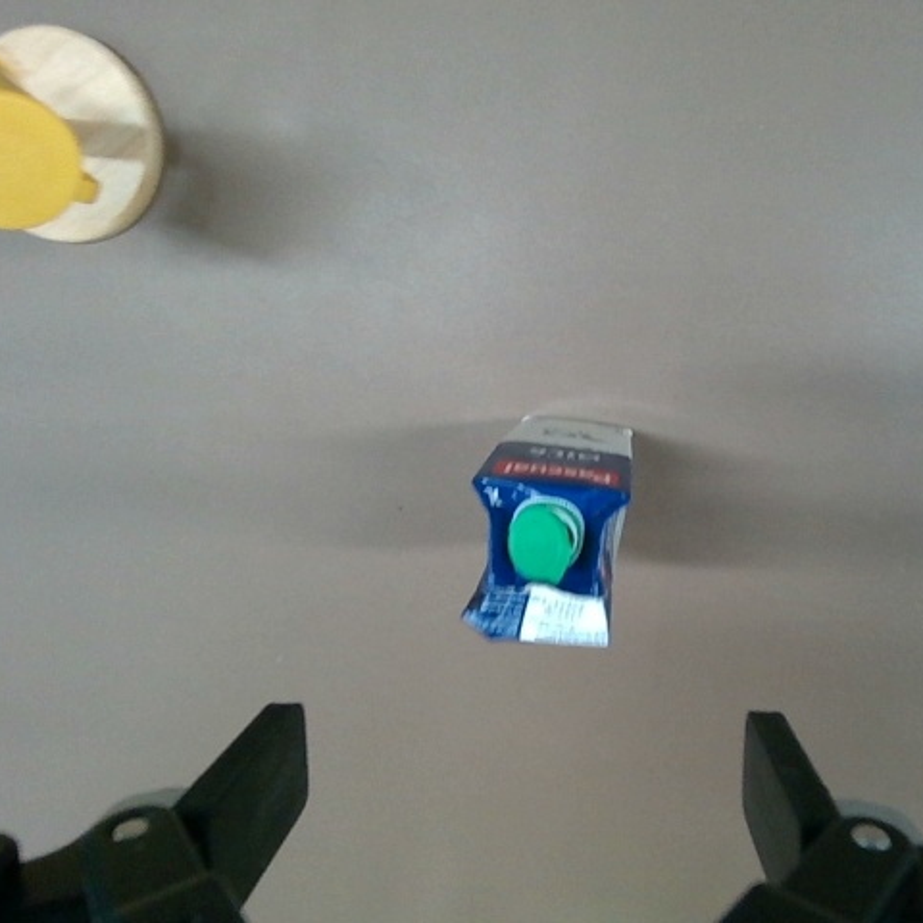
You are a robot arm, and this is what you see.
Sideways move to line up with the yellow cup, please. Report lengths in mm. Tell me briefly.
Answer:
Something like 263 millimetres to the left.
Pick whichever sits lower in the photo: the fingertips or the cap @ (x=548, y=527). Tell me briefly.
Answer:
The fingertips are lower in the photo.
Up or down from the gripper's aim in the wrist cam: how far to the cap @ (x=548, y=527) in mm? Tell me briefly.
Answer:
Approximately 24 millimetres up.
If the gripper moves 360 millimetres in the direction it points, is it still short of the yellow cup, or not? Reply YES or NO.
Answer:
NO
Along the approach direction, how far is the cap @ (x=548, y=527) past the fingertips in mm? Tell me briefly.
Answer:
Close to 155 millimetres.
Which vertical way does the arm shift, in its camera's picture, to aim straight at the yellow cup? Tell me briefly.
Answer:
Direction: up.
